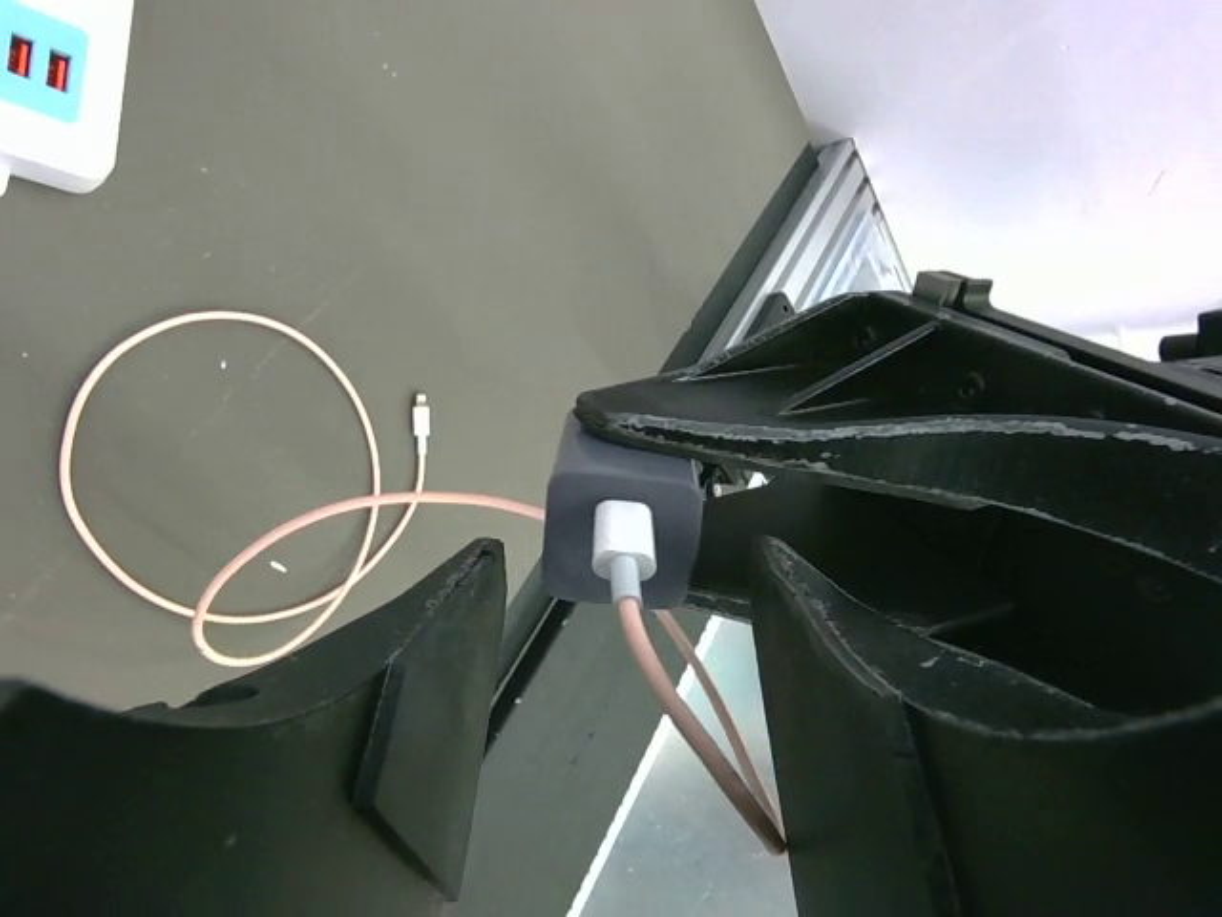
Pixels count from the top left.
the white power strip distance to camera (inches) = 9.8
